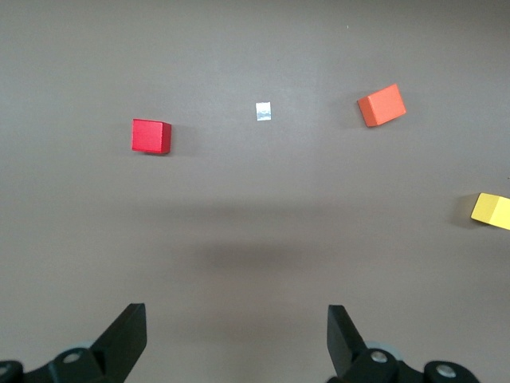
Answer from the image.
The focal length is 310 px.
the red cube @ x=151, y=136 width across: 0.062 m
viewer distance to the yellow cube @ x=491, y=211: 0.524 m
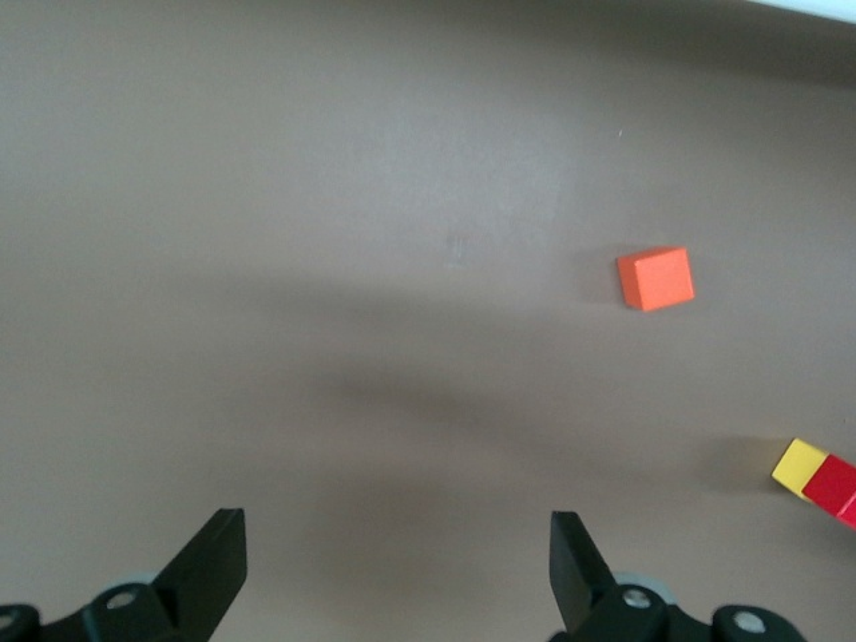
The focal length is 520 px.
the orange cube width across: 0.064 m
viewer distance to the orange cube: 0.479 m
